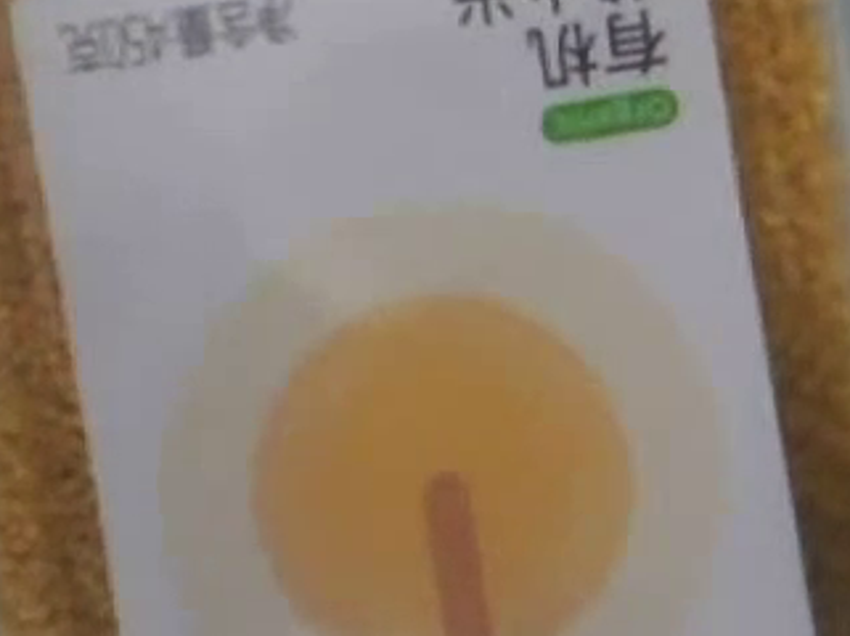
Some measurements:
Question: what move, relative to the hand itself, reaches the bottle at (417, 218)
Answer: left by 1 millimeter, then up by 30 millimeters, then back by 2 millimeters

